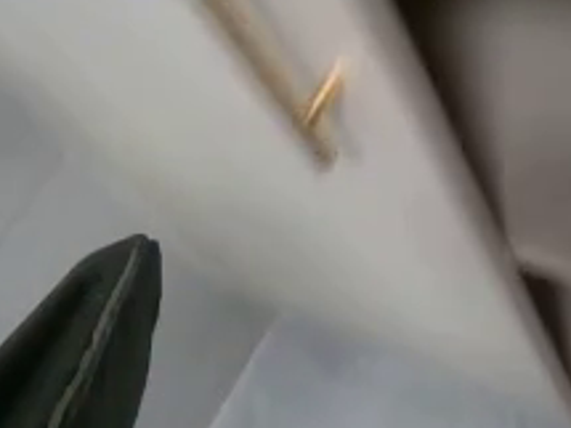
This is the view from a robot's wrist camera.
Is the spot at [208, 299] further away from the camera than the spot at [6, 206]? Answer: Yep.
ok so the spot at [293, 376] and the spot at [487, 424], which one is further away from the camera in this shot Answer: spot at [293, 376]
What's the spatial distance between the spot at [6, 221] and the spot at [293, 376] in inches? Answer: 15.4
